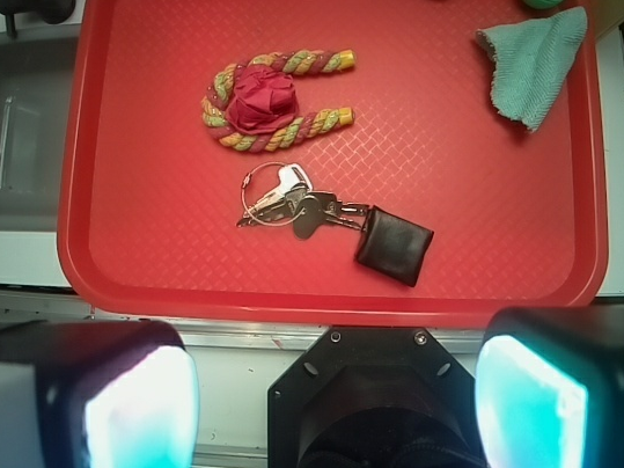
Please say whether the black fob at (394,245) is too wide for gripper fingers that open to 78 millimeters. True or false? False.
The black fob at (394,245) is where the red tray at (144,271) has to end up. Which way does it move, left or right? right
The blue cloth at (538,65) needs to end up where the red tray at (144,271) is; how far left/right, up/down and forward/back should it go by the camera's axes? In mm, please. Positive means right and up and forward. [-300, -156, 12]
Moving the black fob at (394,245) horizontally to reach the red fabric flower at (261,97): right or left? left
Toward the blue cloth at (538,65), does the black fob at (394,245) need to move up or down in the image? up
in the photo, does the black fob at (394,245) have to go down or up to get to the red fabric flower at (261,97)? up
